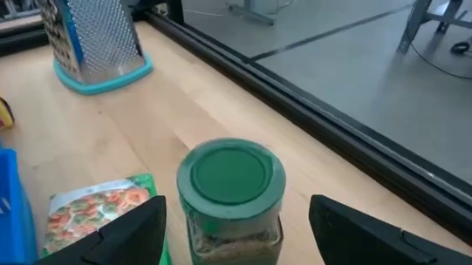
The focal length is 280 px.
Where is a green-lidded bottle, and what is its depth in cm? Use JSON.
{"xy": [230, 222], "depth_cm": 10.0}
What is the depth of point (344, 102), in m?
1.751
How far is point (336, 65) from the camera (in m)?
2.061
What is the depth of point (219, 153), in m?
0.120
